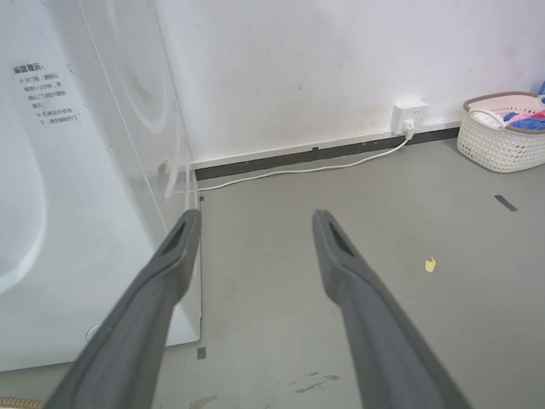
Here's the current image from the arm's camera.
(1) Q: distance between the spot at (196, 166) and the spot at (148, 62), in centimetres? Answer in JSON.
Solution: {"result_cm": 45.6}
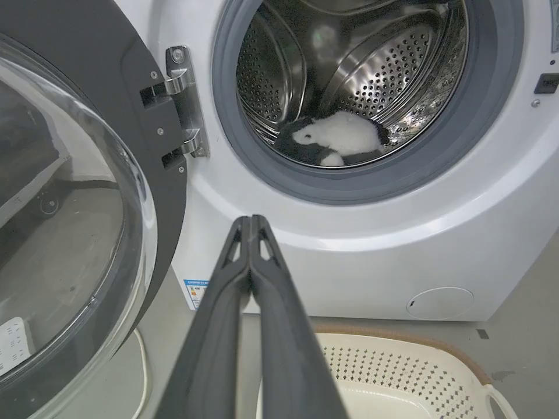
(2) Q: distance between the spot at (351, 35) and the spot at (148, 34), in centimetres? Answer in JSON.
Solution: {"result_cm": 44.7}
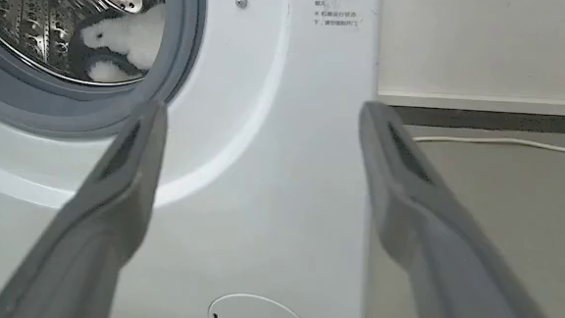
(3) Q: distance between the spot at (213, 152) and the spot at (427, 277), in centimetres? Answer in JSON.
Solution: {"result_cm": 36.3}
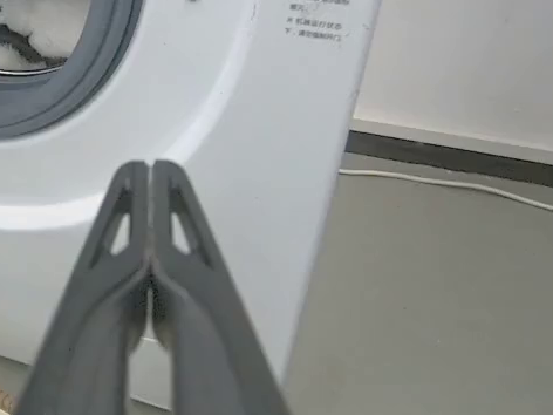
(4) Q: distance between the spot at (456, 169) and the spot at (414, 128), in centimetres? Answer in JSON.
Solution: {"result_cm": 9.4}
